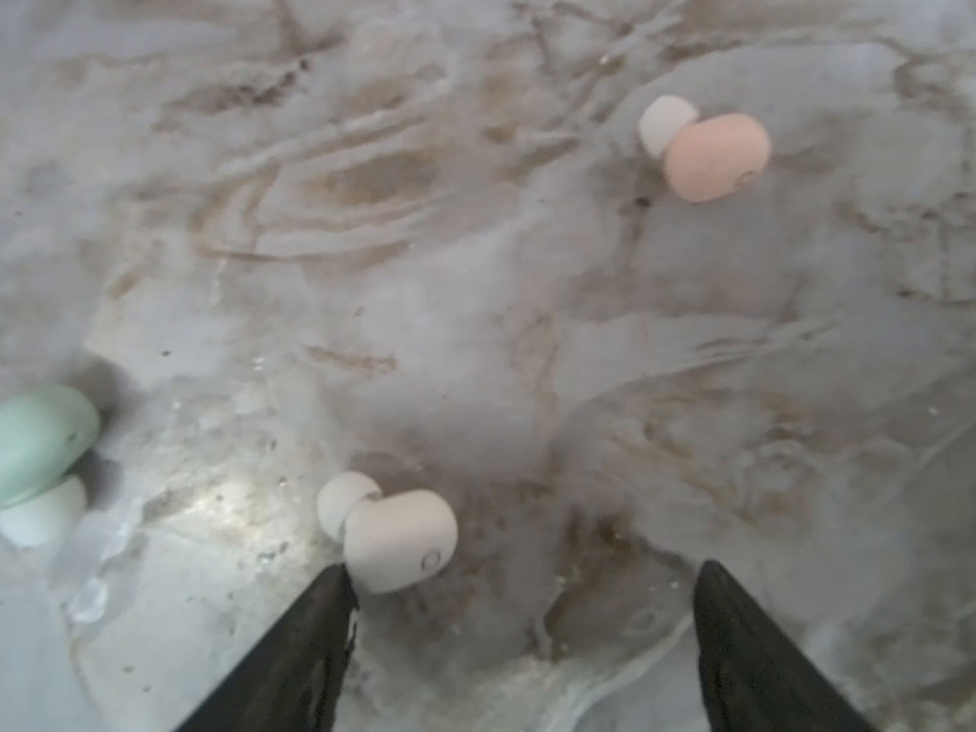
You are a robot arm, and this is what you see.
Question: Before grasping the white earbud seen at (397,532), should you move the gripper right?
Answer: No

